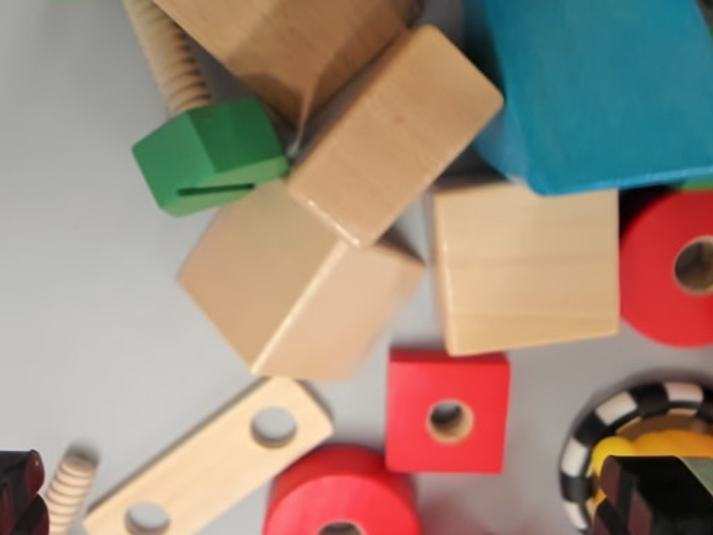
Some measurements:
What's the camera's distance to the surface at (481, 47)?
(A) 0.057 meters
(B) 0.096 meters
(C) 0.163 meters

(C)

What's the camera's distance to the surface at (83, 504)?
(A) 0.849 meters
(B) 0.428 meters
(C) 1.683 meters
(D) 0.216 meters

(D)

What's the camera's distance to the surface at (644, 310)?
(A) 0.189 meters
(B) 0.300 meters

(A)

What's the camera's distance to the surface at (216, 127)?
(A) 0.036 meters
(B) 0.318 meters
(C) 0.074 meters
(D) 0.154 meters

(D)

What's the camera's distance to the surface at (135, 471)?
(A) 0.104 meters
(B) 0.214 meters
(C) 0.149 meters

(B)

